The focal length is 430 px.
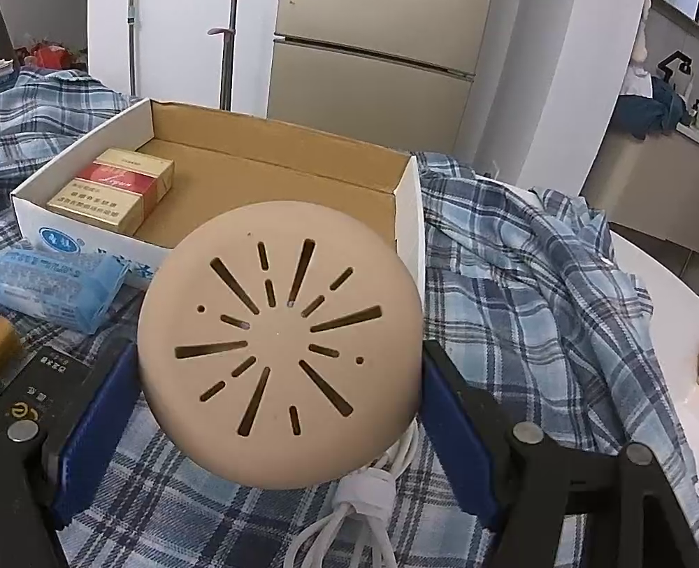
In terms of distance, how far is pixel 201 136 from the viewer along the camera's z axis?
341 millimetres

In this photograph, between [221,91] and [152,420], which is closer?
[152,420]

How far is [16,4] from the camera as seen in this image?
1.801 m

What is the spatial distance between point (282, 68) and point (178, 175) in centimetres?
82.2

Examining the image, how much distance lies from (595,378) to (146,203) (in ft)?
1.018

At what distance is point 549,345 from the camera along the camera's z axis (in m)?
0.258

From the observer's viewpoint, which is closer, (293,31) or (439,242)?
(439,242)

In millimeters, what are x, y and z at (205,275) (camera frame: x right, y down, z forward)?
(-39, -2, 112)

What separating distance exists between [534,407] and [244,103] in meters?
1.616

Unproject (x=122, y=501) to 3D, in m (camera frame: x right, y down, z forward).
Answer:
(-0.084, 0.090, 0.137)

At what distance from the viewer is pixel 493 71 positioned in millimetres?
1414

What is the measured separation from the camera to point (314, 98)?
3.403ft

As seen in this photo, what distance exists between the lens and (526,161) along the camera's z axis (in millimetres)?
1195

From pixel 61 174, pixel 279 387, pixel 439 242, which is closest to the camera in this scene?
pixel 279 387

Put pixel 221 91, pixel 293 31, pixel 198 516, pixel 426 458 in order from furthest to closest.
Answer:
pixel 221 91 > pixel 293 31 > pixel 426 458 > pixel 198 516

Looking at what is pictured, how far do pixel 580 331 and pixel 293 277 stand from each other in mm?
215

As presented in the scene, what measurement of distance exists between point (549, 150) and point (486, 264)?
1050 mm

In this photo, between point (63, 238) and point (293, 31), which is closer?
point (63, 238)

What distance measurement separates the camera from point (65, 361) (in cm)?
15.3

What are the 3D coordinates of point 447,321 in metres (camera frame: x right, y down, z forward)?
(0.061, 0.024, 0.264)

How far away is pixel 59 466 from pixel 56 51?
3.114 m

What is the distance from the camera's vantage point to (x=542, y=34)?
1076 millimetres

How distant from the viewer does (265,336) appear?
4.32 inches
